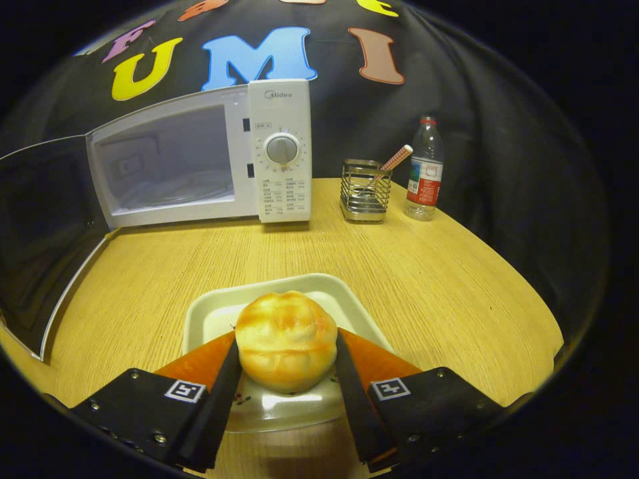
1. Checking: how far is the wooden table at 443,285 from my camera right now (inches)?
8.6in
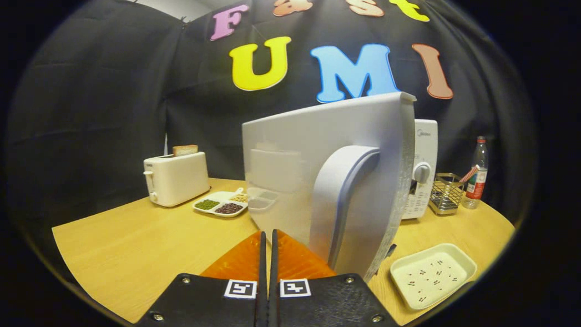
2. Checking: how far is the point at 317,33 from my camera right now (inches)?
24.1in
